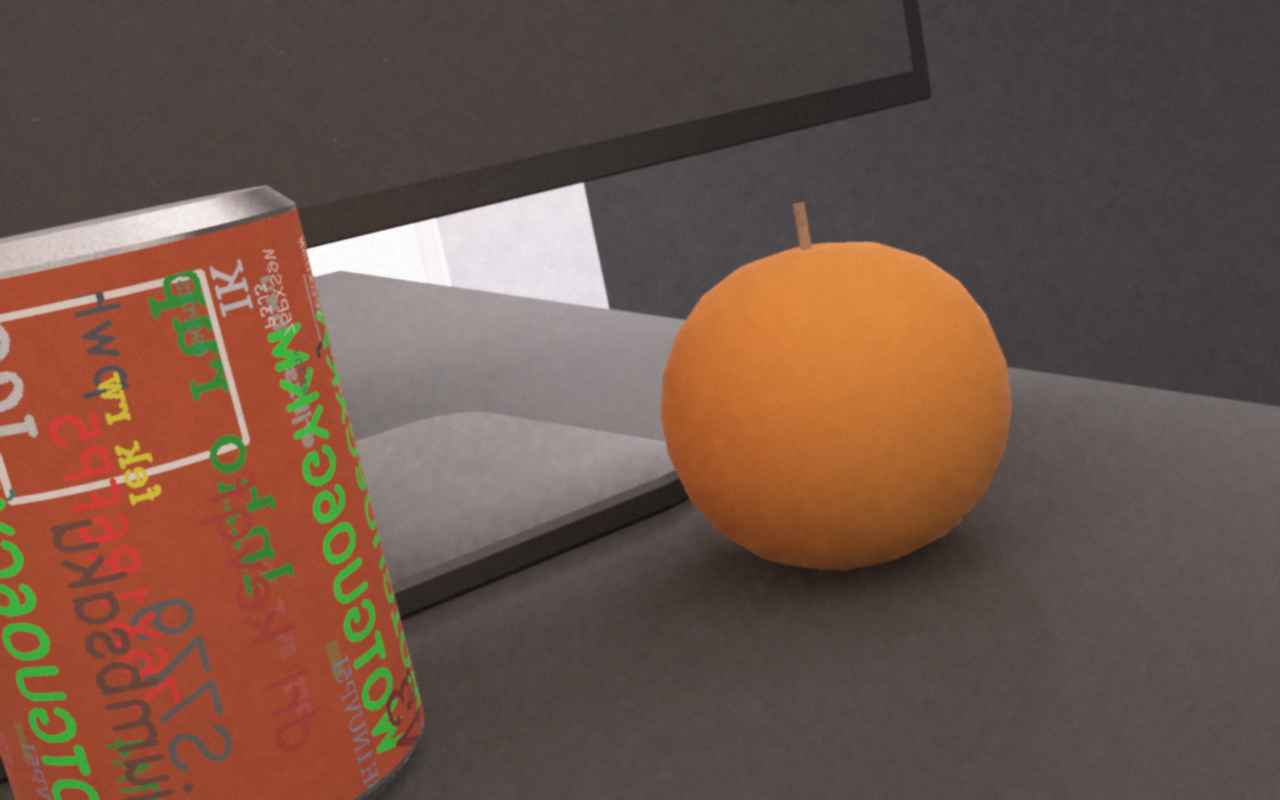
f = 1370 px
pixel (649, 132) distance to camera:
0.463 metres
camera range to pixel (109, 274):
0.208 metres
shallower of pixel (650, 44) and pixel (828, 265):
pixel (828, 265)
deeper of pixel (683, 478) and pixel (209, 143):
pixel (209, 143)
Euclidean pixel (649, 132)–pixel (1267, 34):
0.372 metres
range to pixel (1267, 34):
0.663 metres
